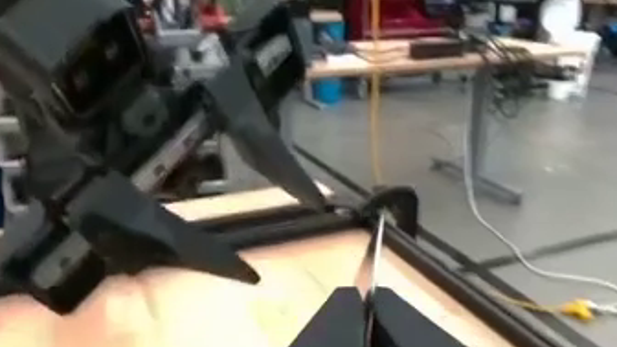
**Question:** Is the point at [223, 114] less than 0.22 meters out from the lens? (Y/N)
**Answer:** N

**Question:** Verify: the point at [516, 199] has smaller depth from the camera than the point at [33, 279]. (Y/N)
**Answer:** N

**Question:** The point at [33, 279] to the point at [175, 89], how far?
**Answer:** 0.109 meters

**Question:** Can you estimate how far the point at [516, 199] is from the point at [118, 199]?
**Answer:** 3.096 meters

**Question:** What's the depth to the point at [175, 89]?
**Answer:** 0.288 meters

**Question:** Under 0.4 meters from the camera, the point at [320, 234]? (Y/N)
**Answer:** N

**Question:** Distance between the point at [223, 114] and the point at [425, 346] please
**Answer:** 0.208 meters

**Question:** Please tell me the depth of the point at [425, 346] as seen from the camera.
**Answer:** 0.078 meters

